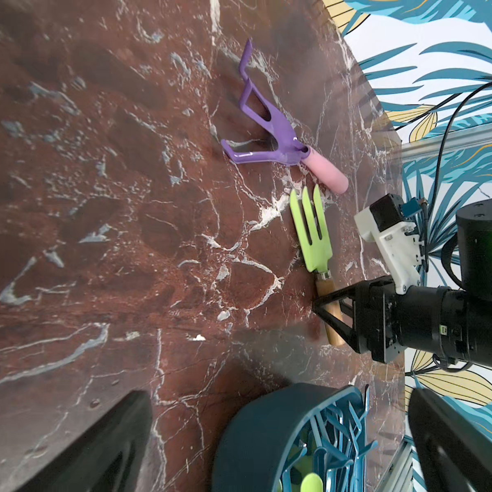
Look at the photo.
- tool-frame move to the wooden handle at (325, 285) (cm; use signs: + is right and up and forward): (5.7, -11.0, 22.3)
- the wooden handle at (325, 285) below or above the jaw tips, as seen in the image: above
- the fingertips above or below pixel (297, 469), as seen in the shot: above
